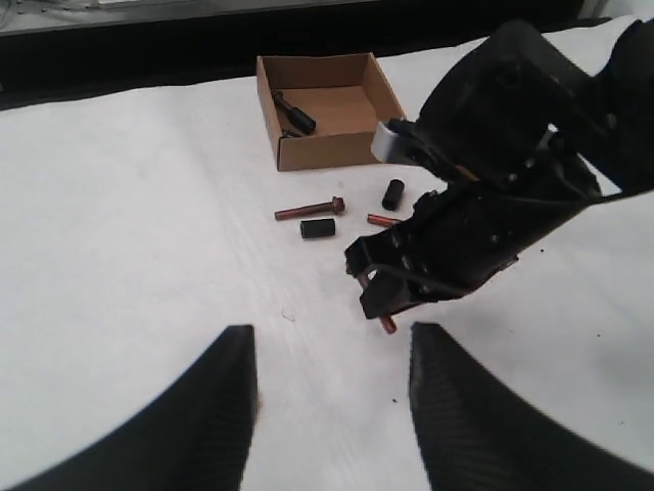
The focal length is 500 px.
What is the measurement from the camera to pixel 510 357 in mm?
445

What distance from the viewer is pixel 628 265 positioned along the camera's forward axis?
1.747 ft

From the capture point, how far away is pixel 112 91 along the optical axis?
0.626 metres

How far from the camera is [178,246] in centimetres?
47.7

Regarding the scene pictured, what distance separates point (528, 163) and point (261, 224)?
301mm

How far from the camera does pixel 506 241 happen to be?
286mm

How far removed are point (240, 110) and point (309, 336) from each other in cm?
31.1

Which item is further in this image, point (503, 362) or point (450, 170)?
point (503, 362)

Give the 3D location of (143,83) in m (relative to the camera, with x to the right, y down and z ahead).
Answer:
(-0.234, -0.178, 0.645)

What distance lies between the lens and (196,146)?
567 mm

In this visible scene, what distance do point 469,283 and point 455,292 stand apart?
0.035 feet

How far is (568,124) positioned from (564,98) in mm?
14

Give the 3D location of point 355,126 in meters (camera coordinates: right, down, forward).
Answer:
(0.034, -0.120, 0.622)

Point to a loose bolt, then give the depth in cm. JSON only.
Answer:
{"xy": [308, 212], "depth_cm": 51.5}

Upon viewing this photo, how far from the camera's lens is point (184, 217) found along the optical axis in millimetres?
500

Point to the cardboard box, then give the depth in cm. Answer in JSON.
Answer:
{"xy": [338, 153], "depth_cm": 55.7}

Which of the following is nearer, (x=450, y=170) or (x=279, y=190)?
(x=450, y=170)

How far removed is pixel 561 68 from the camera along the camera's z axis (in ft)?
0.808

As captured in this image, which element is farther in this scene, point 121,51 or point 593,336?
point 121,51
